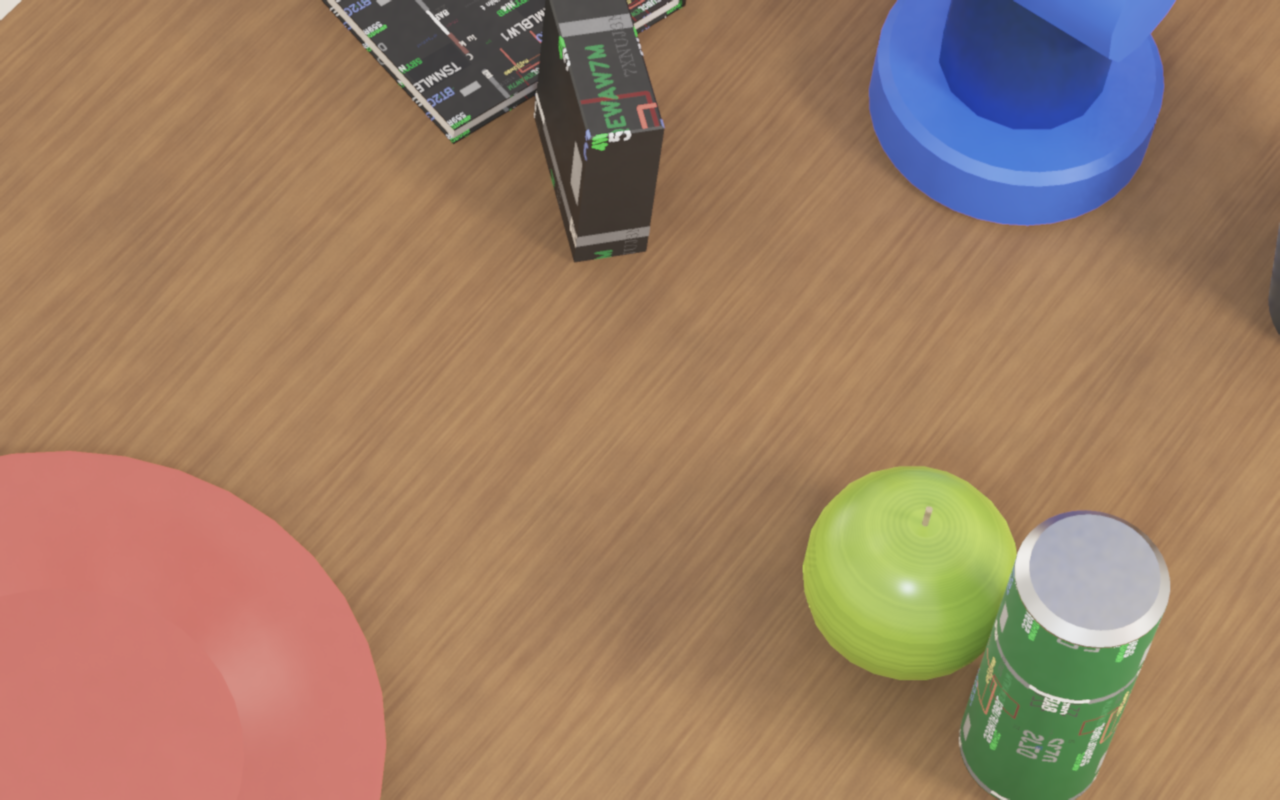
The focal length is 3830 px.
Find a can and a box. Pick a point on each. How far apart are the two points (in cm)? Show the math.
Can: pixel (1063, 656), depth ≈ 129.4 cm
Box: pixel (598, 126), depth ≈ 143.7 cm
Gap across the image ≈ 24.7 cm
Depth gap = 143.7 - 129.4 = 14.3 cm
Straight-line distance = √(gap across the image² + depth gap²) = √(24.7² + 14.3²) = 28.5 cm
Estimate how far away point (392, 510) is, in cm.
144.0
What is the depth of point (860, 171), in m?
1.541
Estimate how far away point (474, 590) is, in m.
1.425
